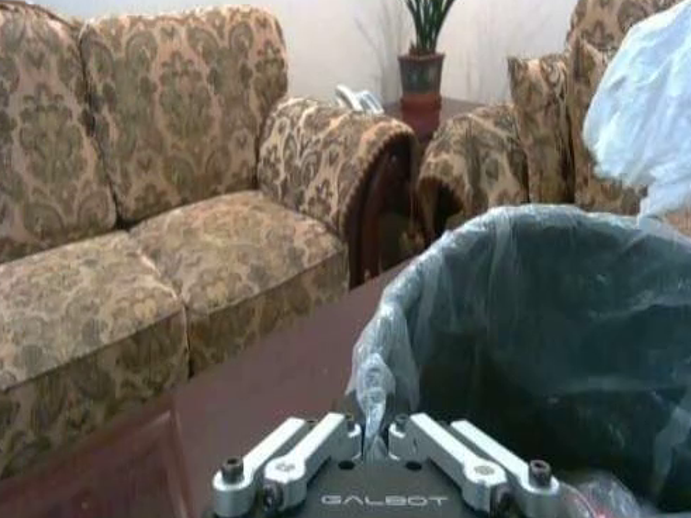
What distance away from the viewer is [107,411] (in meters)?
1.07

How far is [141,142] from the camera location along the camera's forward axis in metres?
1.61

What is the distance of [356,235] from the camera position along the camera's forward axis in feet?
4.97

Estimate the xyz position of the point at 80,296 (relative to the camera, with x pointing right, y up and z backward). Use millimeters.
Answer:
(-684, -72, -1180)

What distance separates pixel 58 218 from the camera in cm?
148.3

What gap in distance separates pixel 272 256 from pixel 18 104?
2.868 feet

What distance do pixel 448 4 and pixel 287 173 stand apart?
4.415 ft

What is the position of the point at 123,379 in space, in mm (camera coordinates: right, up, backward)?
(-533, -215, -1095)

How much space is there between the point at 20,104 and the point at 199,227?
23.70 inches

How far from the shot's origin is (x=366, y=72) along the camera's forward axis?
2.60 metres

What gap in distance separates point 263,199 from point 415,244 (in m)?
0.59

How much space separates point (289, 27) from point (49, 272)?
1414 mm

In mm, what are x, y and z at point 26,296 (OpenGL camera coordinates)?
(-844, -74, -1205)

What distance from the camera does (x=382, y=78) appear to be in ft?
8.79

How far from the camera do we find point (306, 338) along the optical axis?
925 millimetres

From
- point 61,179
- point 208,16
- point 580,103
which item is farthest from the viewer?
point 208,16

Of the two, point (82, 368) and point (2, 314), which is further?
point (2, 314)

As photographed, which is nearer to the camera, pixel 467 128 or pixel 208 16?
pixel 467 128

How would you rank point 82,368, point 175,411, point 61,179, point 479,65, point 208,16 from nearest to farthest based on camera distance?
point 175,411 → point 82,368 → point 61,179 → point 208,16 → point 479,65

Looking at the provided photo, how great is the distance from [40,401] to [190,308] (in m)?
0.36

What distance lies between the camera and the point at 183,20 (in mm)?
1681

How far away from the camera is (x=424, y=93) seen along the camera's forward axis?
251.8 centimetres

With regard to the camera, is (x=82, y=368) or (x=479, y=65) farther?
(x=479, y=65)
